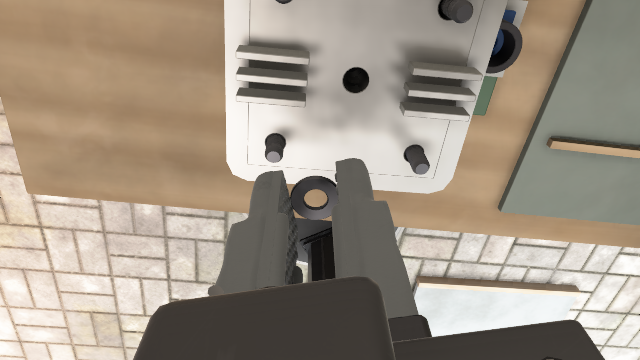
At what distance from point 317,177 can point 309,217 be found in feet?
0.058

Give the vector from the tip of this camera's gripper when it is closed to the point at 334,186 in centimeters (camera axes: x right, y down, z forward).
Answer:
(0.7, -0.4, -0.5)

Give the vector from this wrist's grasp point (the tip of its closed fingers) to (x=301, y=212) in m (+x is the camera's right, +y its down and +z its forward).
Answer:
(-0.005, 0.006, 0.001)

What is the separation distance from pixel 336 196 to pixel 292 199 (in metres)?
0.016

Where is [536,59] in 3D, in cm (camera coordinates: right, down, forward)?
(18.7, -10.4, 36.3)

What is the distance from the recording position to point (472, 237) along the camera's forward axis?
153.1cm

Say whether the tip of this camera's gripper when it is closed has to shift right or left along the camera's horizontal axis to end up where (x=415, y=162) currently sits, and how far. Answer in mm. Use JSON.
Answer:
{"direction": "right", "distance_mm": 44}

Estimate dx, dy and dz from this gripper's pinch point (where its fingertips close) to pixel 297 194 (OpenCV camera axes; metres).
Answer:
(-0.007, -0.001, -0.003)

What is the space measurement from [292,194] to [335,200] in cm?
1.6

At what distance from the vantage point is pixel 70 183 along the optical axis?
0.415m

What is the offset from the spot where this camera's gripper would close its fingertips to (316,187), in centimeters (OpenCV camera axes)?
(0.0, -0.3, -0.4)

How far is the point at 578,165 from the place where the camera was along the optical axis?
41.0 cm

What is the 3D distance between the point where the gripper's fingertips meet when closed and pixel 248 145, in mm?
54

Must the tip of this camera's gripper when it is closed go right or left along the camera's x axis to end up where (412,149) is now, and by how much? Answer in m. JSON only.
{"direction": "right", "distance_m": 0.045}

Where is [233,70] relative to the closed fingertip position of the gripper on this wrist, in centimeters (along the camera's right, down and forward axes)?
(-3.5, -5.3, 2.2)

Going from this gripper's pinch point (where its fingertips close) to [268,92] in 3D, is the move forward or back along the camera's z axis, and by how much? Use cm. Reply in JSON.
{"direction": "forward", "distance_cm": 2.1}

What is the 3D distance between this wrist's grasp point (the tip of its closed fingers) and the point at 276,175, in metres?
0.019

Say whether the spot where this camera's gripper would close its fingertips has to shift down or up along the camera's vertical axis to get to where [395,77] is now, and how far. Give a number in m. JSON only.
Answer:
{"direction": "up", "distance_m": 0.050}

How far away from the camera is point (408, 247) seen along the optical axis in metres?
1.547

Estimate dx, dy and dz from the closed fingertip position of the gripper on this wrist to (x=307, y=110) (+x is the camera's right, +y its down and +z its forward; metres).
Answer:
(-0.004, -0.037, 0.030)
